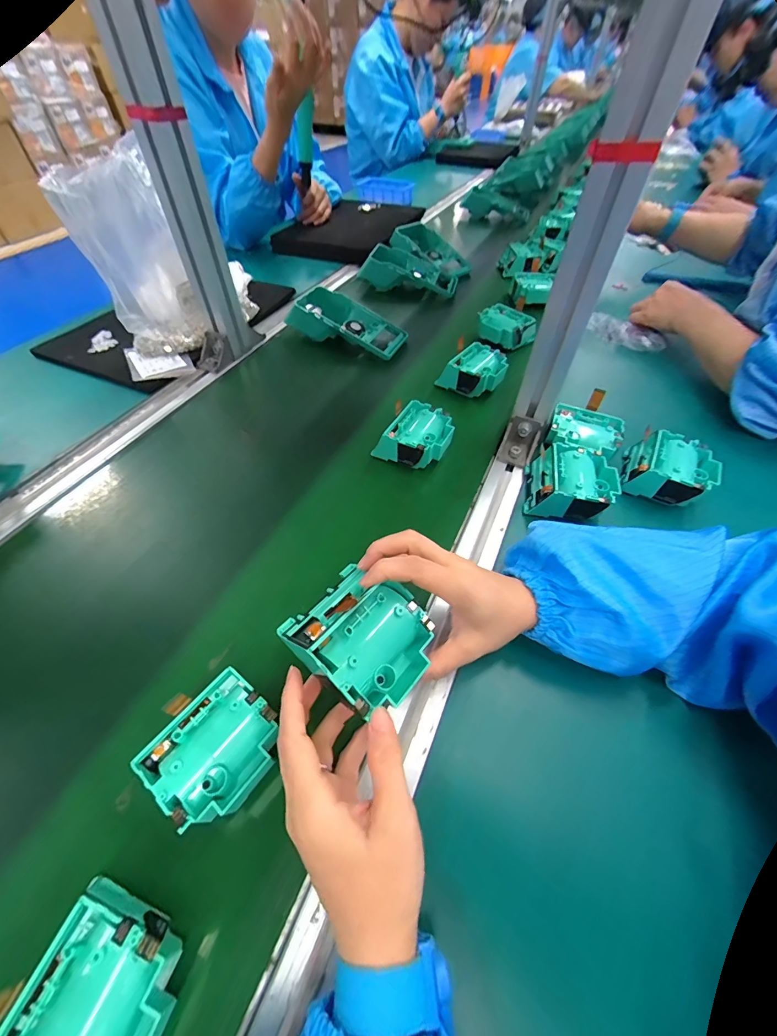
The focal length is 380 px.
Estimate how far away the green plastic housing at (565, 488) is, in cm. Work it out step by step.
Opposite edges: (526, 483), (620, 483)
True size ≈ 9.8 cm
Apparent size = 620 - 526 = 94 px
Depth = focal length * true size / apparent size = 380 * 9.8 / 94 = 39.6 cm
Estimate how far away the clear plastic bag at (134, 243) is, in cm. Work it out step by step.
Opposite edges: (89, 159), (182, 352)
True size ≈ 28.2 cm
Apparent size = sqrt((182 - 89)^2 + (352 - 159)^2) = 214 px
Depth = focal length * true size / apparent size = 380 * 28.2 / 214 = 50.1 cm
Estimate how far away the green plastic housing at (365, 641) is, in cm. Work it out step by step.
Opposite edges: (324, 596), (414, 686)
True size ≈ 8.0 cm
Apparent size = sqrt((414 - 324)^2 + (686 - 596)^2) = 127 px
Depth = focal length * true size / apparent size = 380 * 8.0 / 127 = 23.9 cm
